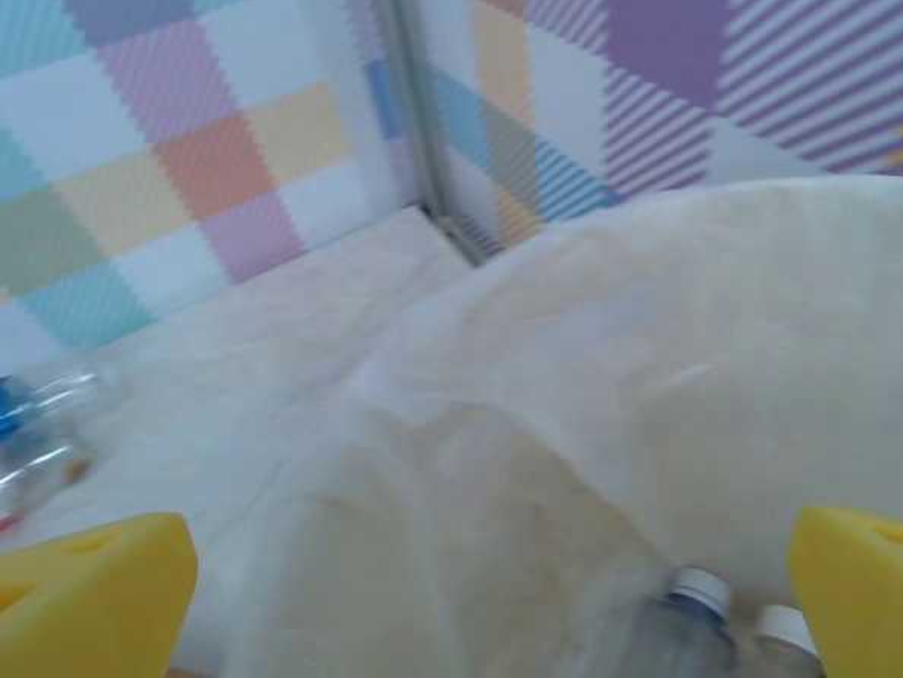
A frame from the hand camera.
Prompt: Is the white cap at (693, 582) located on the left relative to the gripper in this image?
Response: No.

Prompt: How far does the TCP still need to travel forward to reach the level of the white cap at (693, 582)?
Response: 151 millimetres.

